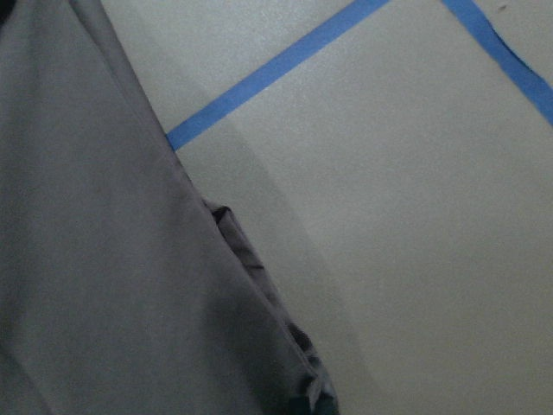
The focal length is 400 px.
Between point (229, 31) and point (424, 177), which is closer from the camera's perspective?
point (424, 177)

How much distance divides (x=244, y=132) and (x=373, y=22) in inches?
2.99

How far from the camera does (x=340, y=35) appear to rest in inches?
7.17

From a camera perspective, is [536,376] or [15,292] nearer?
[536,376]

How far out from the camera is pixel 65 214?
0.190 meters

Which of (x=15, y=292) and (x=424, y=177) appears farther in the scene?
(x=15, y=292)

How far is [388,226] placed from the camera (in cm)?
16.5

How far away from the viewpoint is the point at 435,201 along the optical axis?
16.3 cm

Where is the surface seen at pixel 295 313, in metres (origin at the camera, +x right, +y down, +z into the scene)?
(0.007, 0.045, 0.167)

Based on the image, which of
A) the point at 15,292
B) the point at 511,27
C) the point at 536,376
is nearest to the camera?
the point at 536,376

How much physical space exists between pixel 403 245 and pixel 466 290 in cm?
2.9

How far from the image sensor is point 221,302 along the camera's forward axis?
0.557 feet

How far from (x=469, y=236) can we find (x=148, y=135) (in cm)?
14.8

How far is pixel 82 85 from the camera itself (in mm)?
197

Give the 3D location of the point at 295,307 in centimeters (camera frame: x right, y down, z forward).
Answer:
(0.7, 4.2, 16.7)

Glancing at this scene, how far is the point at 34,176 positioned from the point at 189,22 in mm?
108

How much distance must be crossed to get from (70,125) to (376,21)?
153mm

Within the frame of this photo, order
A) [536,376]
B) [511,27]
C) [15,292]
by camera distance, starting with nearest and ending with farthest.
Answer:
[536,376], [511,27], [15,292]

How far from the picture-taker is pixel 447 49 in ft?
0.562

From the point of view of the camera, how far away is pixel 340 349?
0.162 metres

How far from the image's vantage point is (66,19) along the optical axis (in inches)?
8.04

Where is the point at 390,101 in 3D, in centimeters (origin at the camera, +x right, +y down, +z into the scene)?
(4.9, -4.5, 17.3)
